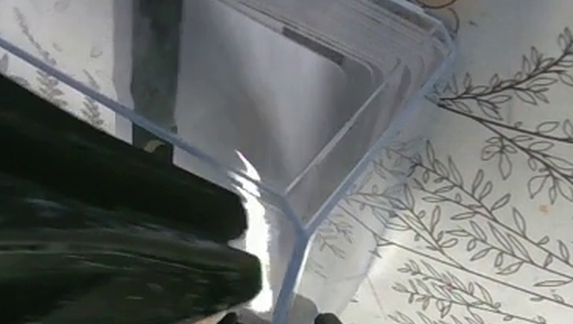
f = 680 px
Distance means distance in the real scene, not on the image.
How far is the spot at pixel (x=365, y=133) away from the spot at pixel (x=55, y=179)?
About 6 cm

Can you tell how far the spot at pixel (x=545, y=91) is from the camera?
About 13 cm

how far away is the spot at pixel (x=382, y=56) from the camera in this shot
About 14 cm

How far are the spot at pixel (x=545, y=91) and the spot at pixel (x=441, y=243) from each other?
About 5 cm

What distance separates the spot at pixel (x=360, y=158) from the spot at pixel (x=382, y=56)?
About 2 cm

